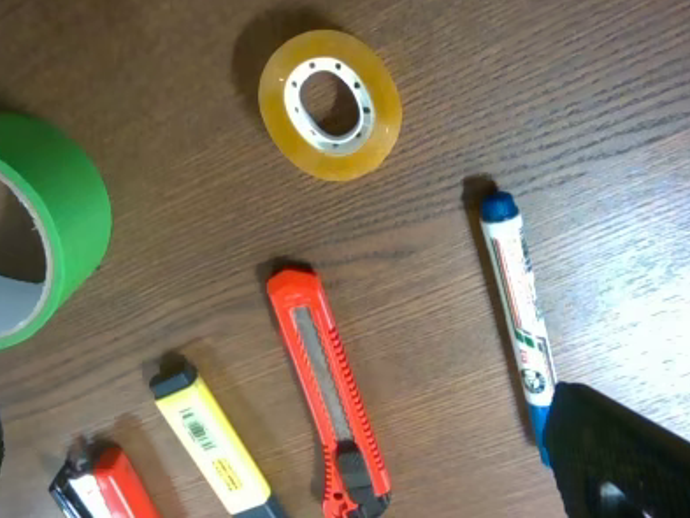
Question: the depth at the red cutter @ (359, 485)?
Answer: ~279 mm

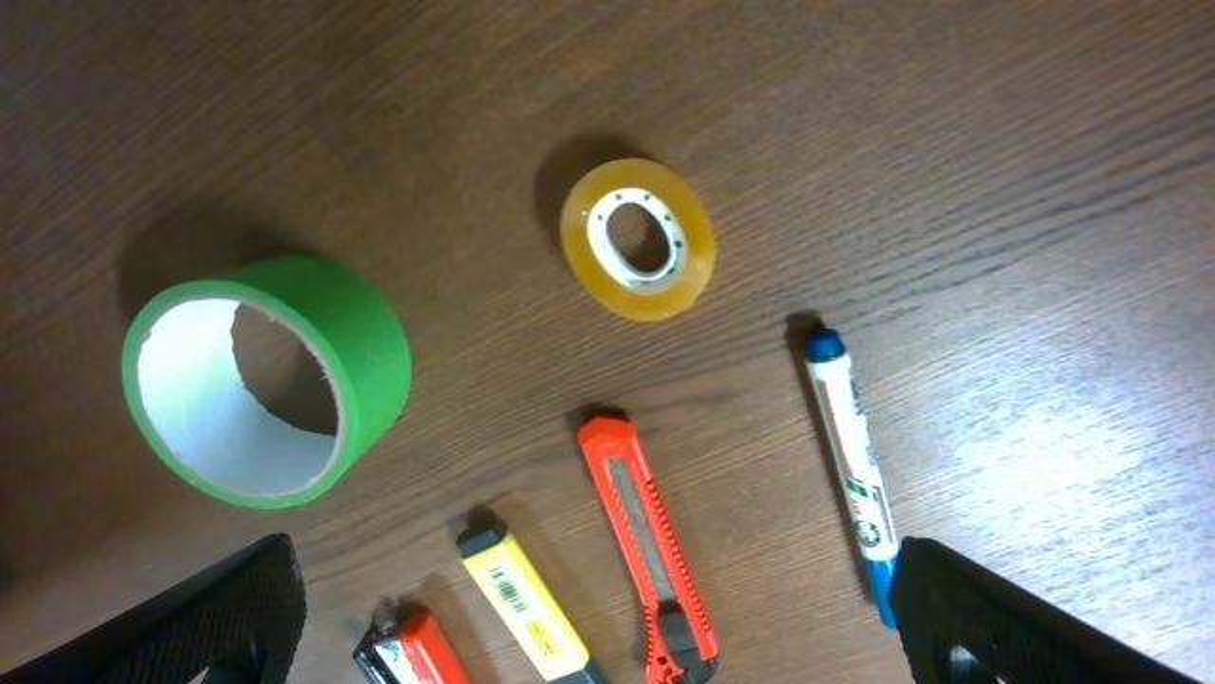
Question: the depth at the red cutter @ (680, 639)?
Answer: ~279 mm

